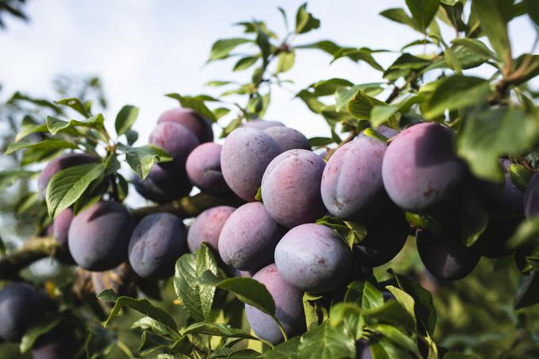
1. What is the distance between the camera and the spot at (467, 220)? Give it in millimetres. Answer in a sentence.
The spot at (467, 220) has a depth from the camera of 305 millimeters.
2. Give me the direct distance from the spot at (324, 279) to the green leaf at (217, 330). Give it in millimetres. Answer in a sentence.
Between the spot at (324, 279) and the green leaf at (217, 330), the distance is 68 millimeters.
3. What is the depth value of the spot at (324, 279)? Give it in millimetres. Answer in a sentence.
Along the camera's viewing axis, the spot at (324, 279) is 324 millimeters out.
4. How far off is the green leaf at (217, 330) from whoever took this picture? Give it in millimetres. Answer in a sentence.
Relative to the camera, the green leaf at (217, 330) sits at a depth of 344 millimeters.
